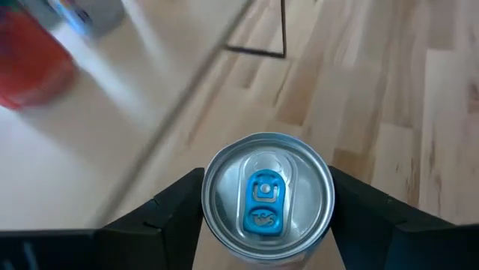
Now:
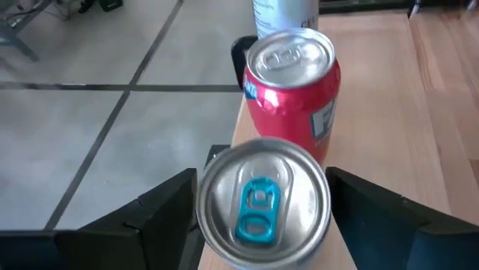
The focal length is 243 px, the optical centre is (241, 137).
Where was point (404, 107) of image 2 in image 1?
[185, 52]
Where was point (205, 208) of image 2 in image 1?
moved
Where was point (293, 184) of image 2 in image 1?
moved
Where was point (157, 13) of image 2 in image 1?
out of view
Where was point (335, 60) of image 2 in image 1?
out of view
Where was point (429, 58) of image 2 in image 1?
[357, 31]
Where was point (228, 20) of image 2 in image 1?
out of view
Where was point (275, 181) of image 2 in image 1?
moved
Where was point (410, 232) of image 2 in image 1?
on the gripper
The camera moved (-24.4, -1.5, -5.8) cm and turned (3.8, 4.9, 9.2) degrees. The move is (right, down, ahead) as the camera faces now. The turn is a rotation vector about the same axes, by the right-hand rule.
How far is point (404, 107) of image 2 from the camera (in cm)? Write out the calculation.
Match in image 1: (185, 52)
Lens distortion: small
With the camera's turn undone = (185, 52) rotated by (-3.8, -4.9, -9.2) degrees = (152, 79)
Shift in x = 152 - 404 = -252 px
Pixels from centre = 152 - 241 = -89 px
Depth = (focal length * move right - pixels from centre * move ahead) / shift = (243 * (-24.4) - (-89) * (-5.8)) / (-252) = (-5929.2 - 516.2) / (-252) = -6445.4 / (-252) = 25.6 cm
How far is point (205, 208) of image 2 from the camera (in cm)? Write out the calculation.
Match in image 1: it moved, so can't triangulate
Depth ~ 8.8 cm
